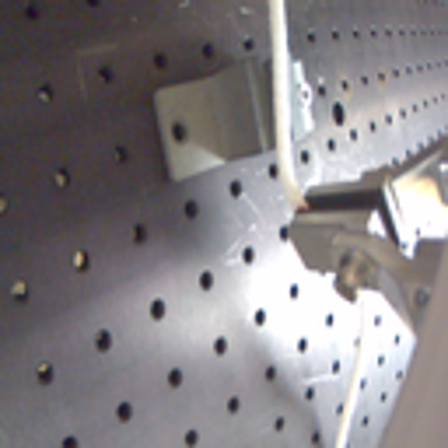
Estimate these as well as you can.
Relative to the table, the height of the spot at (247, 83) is 3 cm.
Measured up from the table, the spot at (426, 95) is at 0 cm.
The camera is 14 cm above the table.
